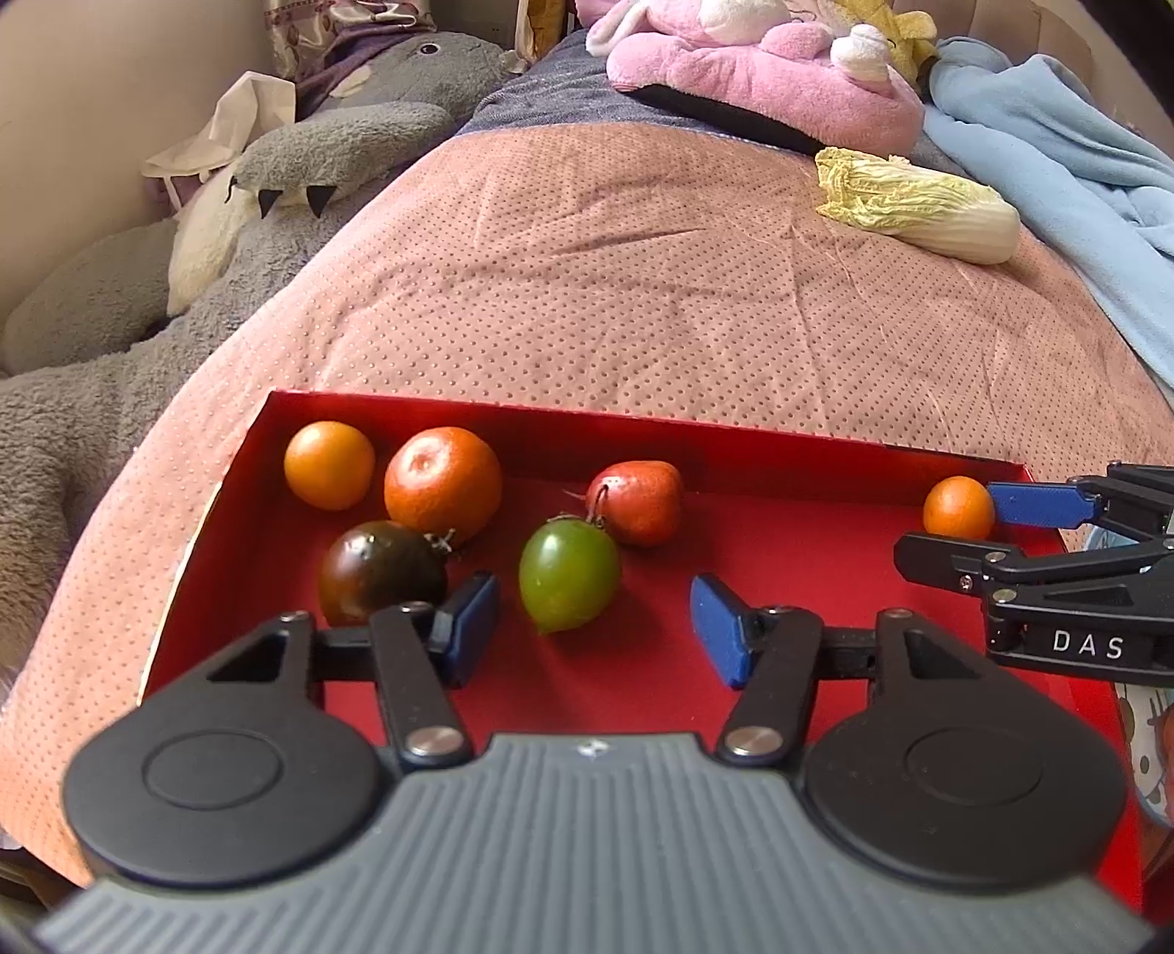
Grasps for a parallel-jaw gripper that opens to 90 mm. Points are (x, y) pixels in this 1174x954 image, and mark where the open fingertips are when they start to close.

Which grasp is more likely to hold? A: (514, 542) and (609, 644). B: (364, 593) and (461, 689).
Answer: A

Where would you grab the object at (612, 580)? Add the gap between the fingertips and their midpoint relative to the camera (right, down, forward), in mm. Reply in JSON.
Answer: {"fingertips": [[489, 573], [646, 604]], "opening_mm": 51, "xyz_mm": [-9, 44, 169]}

